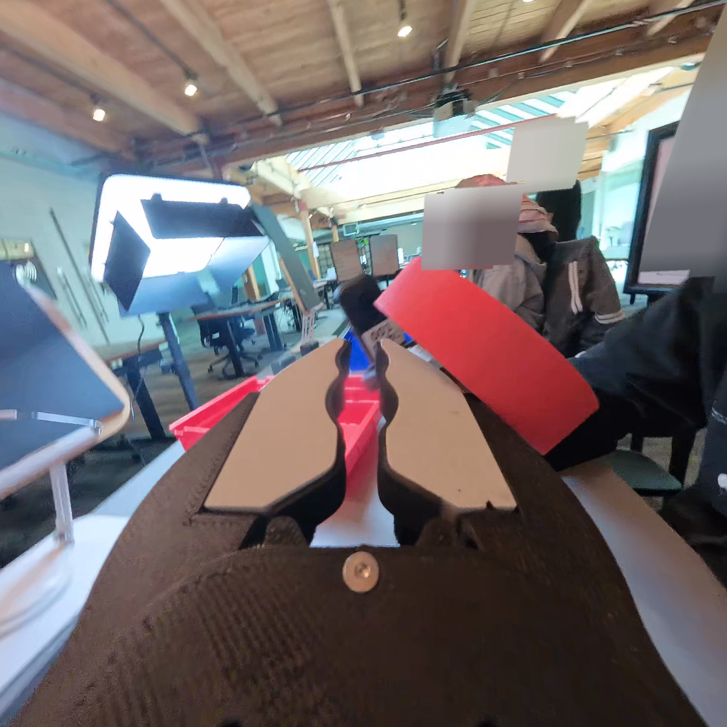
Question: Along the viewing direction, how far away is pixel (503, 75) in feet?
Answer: 13.2 feet

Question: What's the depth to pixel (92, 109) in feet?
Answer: 12.8 feet

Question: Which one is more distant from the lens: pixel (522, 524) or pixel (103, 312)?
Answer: pixel (103, 312)

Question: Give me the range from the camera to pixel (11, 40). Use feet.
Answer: 9.1 feet

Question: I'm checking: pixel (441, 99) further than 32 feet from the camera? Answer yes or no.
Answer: no

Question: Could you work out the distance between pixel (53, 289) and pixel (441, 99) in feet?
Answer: 18.7 feet

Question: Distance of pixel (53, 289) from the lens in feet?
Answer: 13.5 feet

